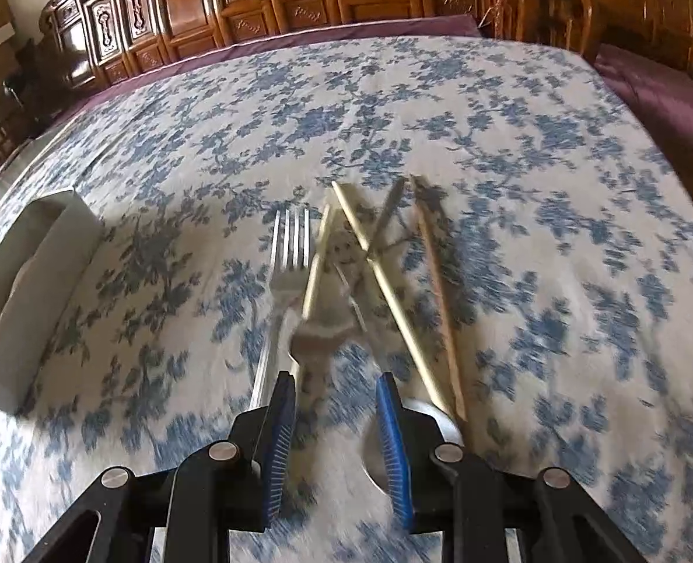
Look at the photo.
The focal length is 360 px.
[request] Can you tell how far point column 123, row 320 is from the camera?
[reply] 22.0 cm.
[request] For this image, is point column 344, row 125 less than 63 cm away from the camera? Yes or no?
[reply] Yes.
[request] Find the depth of point column 486, row 332.
[reply] 17.5 cm.
[request] how far away is point column 75, row 49 from the camera in this shot
[reply] 109.4 cm.
[request] What is the distance between point column 623, row 221 and point column 578, row 213, measured point to point?
[reply] 4.0 cm.
